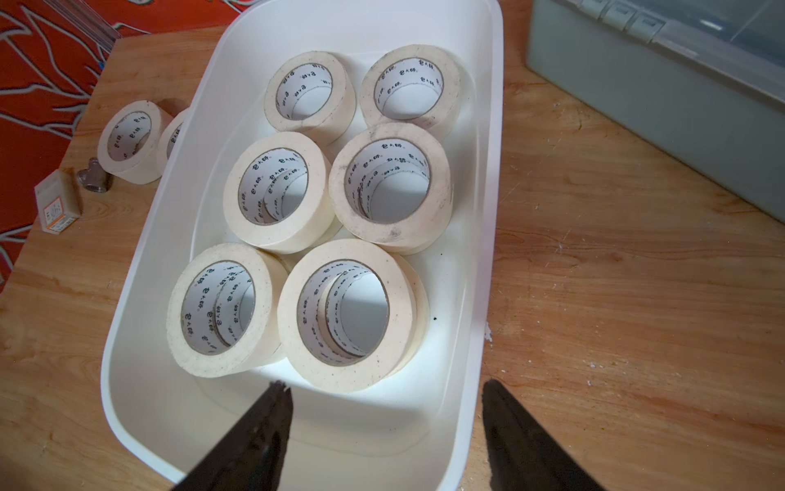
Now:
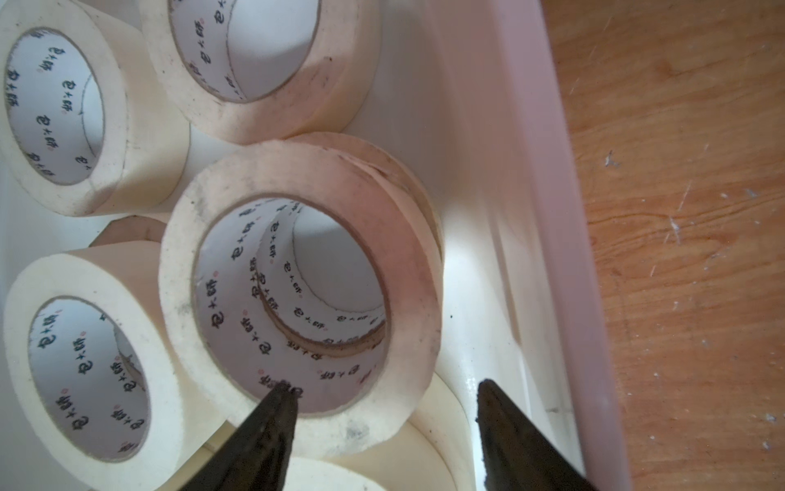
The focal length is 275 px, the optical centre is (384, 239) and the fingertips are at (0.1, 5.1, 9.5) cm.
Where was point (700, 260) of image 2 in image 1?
[569, 266]
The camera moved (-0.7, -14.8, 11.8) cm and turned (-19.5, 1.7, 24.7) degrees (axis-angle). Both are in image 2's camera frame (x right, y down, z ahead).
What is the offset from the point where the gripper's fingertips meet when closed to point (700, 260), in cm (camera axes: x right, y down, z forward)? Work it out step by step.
Match in image 1: (569, 266)
Lens distortion: small
With the camera's turn undone = (569, 266) rotated by (19.5, -1.7, -24.7) degrees = (544, 90)
Shift in y = 90 - 260 = -170 px
Pixels from centre = 90 - 239 = -149 px
Depth = (focal length × move down - pixels from centre × move ahead) / shift = (275 × (-14.8) - (-149) × 11.8) / (-170) = (-4070 - (-1758.2)) / (-170) = -2311.8 / (-170) = 13.6 cm
Right of the camera = (x - centre x) × depth / focal length = (700 - 384) × 13.6 / 275 = 15.6 cm
Down from the camera = (y - centre y) × depth / focal length = (260 - 239) × 13.6 / 275 = 1.0 cm
From the fingertips = (right, down, depth) - fingertips = (15.6, 1.0, 13.6) - (0.1, 5.1, 9.5) = (15.5, -4.1, 4.1) cm
Between the fingers? no
